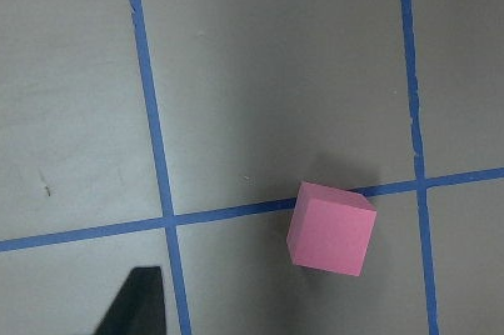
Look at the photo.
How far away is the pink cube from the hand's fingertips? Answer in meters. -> 0.329m.
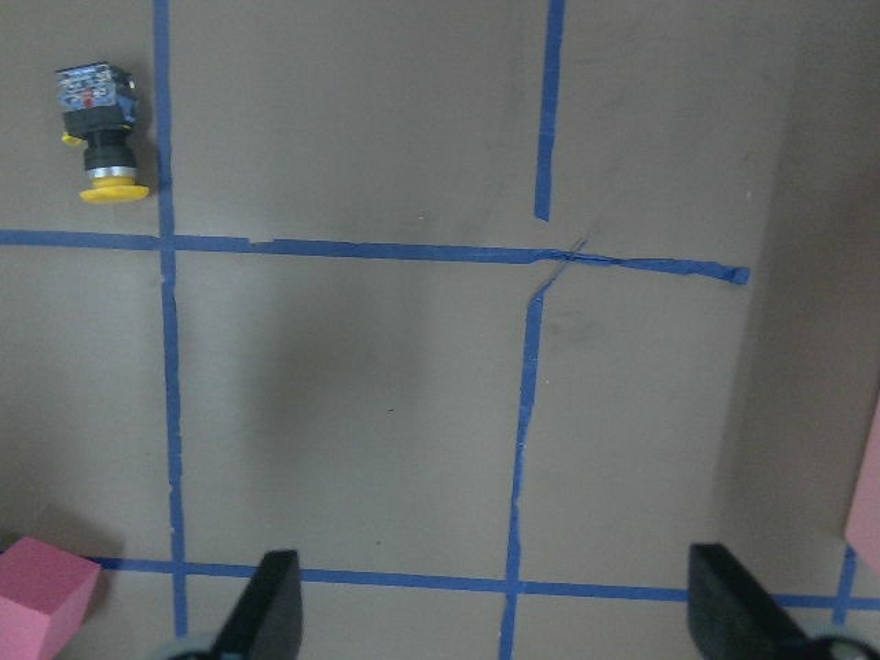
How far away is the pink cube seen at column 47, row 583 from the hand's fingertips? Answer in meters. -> 0.401m.
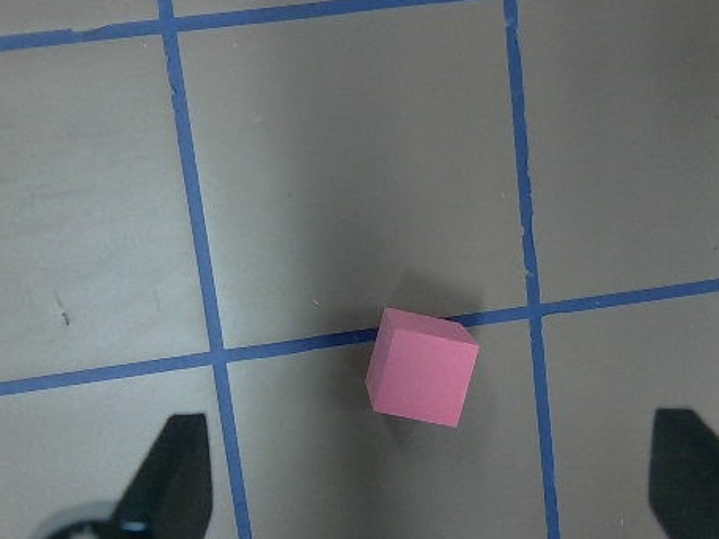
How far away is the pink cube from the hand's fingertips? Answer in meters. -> 0.329m.
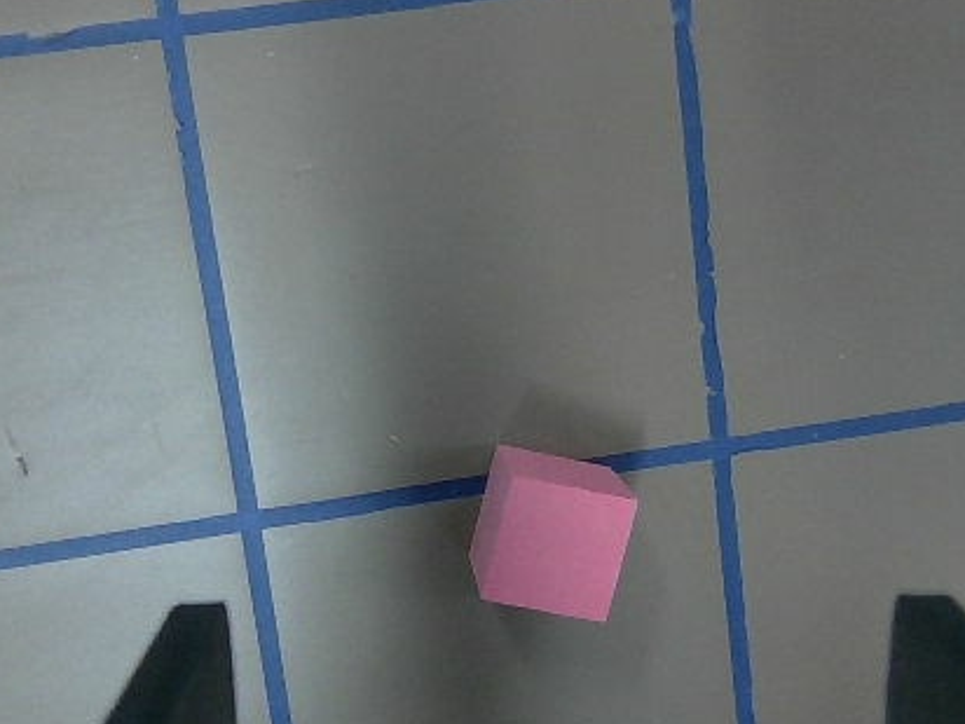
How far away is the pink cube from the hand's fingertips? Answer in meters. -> 0.328m.
